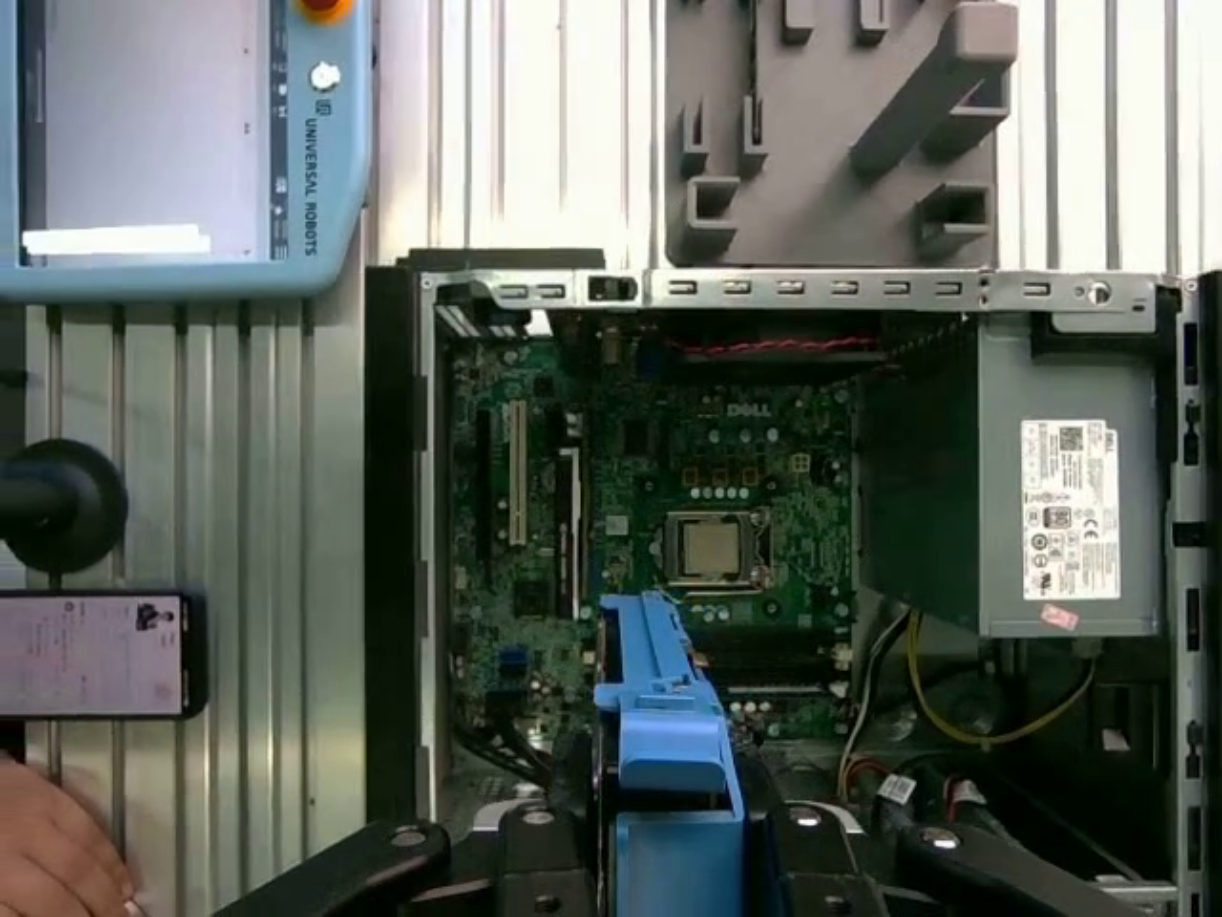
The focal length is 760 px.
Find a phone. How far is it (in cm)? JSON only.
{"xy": [83, 654], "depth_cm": 45.9}
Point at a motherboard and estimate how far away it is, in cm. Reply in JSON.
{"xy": [604, 478], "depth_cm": 46.0}
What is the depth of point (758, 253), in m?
0.472
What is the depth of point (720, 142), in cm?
46.8
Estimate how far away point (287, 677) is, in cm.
47.4
